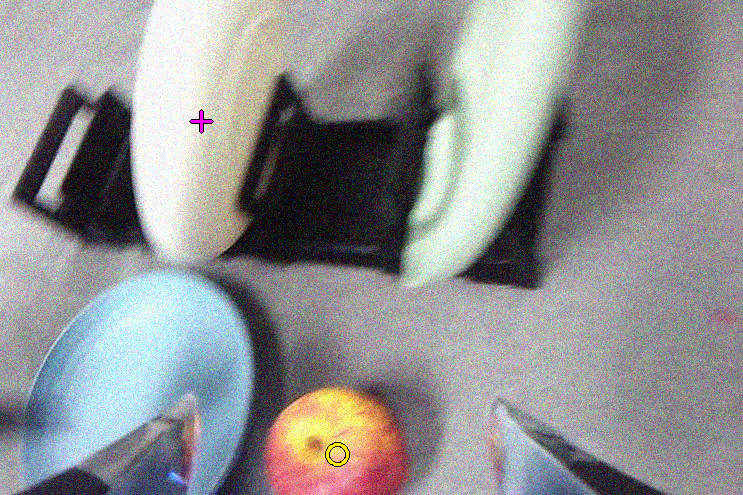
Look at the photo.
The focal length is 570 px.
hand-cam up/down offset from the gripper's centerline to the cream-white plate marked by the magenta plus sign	2.1 in up
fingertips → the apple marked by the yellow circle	6.2 in
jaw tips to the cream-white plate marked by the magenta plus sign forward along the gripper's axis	7.2 in
